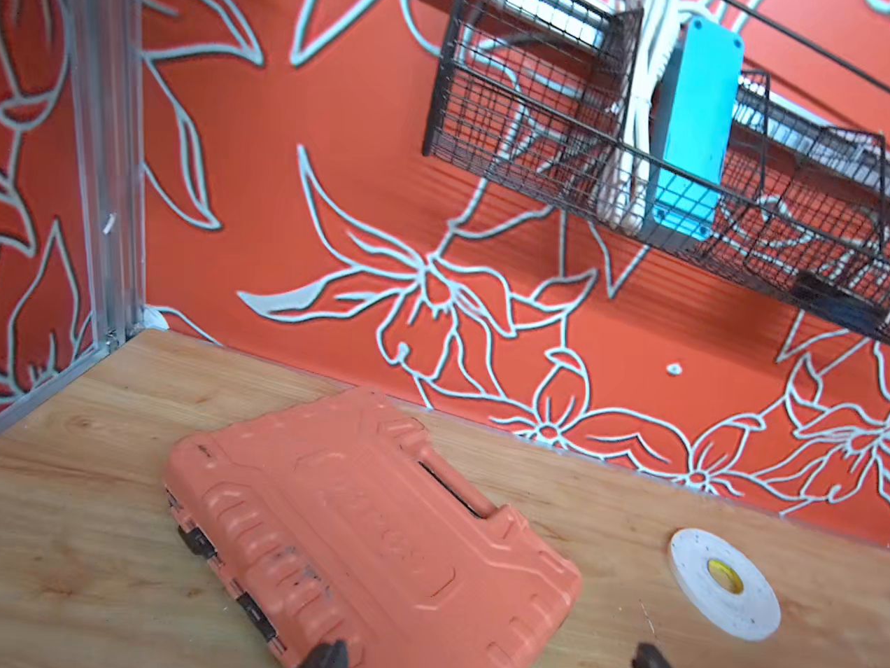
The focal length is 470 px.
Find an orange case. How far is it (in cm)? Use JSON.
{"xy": [371, 552], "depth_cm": 31.3}
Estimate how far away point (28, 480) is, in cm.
32.9
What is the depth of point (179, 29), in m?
0.404
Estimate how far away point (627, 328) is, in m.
0.564
